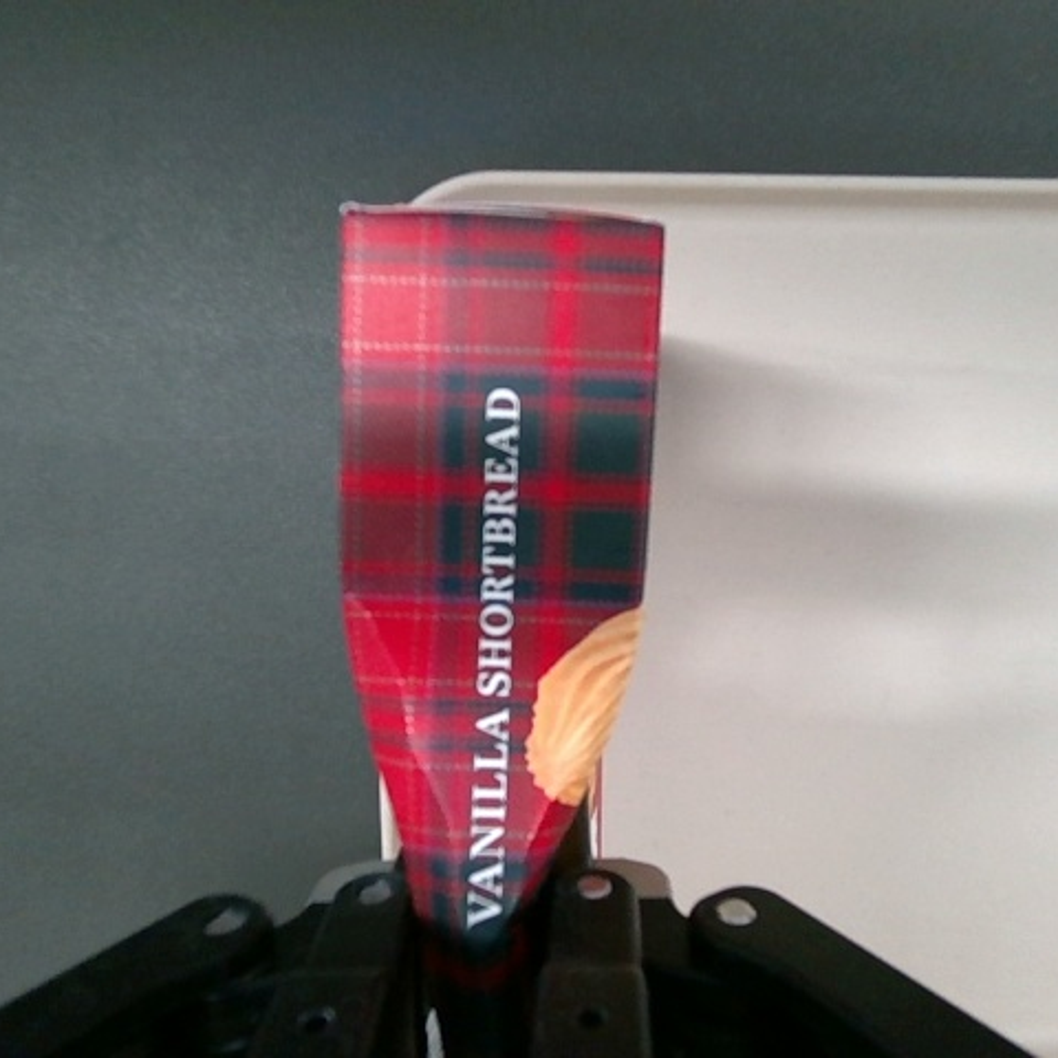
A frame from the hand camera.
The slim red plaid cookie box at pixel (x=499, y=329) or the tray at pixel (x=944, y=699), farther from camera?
the tray

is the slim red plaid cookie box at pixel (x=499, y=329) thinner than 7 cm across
yep

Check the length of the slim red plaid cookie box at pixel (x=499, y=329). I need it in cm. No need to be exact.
9 cm

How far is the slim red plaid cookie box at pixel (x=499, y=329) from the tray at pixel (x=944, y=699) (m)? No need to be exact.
0.21 m

